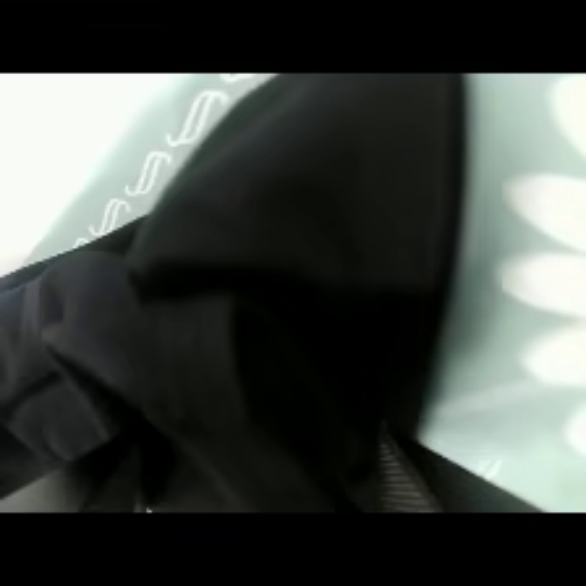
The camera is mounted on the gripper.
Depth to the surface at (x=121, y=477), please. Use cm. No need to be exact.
17
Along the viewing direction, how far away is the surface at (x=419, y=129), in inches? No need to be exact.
6
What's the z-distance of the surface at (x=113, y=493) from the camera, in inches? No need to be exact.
6
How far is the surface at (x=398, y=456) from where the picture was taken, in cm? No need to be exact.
17
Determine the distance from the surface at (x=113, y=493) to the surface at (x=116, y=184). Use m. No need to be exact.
0.14
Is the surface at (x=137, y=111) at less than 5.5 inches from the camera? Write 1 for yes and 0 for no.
0
